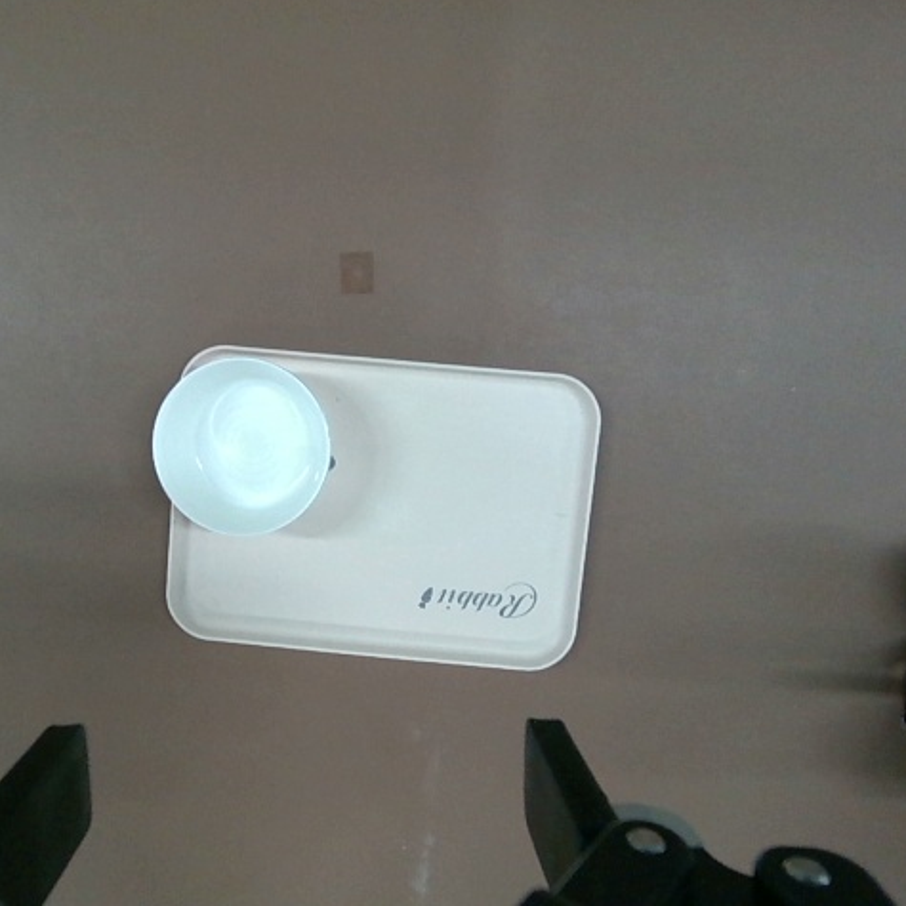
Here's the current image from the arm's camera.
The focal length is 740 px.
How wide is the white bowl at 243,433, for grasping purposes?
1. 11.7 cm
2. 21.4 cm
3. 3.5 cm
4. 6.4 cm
1
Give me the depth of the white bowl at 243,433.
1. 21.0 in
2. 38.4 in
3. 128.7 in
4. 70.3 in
1
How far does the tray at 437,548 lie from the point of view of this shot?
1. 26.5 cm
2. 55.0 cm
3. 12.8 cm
2
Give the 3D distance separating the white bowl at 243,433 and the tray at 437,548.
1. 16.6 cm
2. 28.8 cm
1
